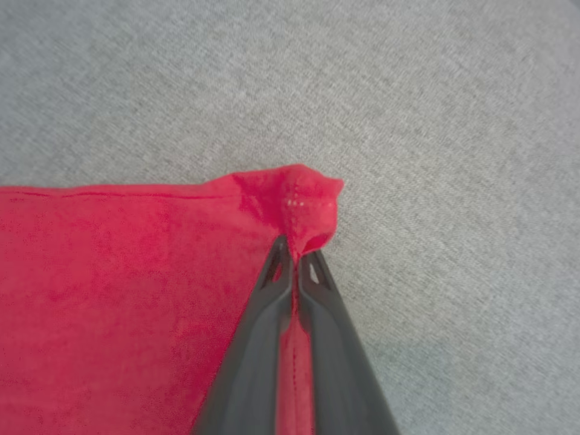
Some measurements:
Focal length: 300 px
Question: Could you estimate how far the spot at pixel (x=458, y=234) is from the camera, in cm?
Answer: roughly 13.1cm

Question: Say how far the spot at pixel (x=458, y=234) is from the spot at pixel (x=115, y=192). Measure in cm.
Answer: roughly 14.4cm

Question: camera to the spot at pixel (x=115, y=192) distance pls
Measure in cm.
Answer: roughly 11.2cm

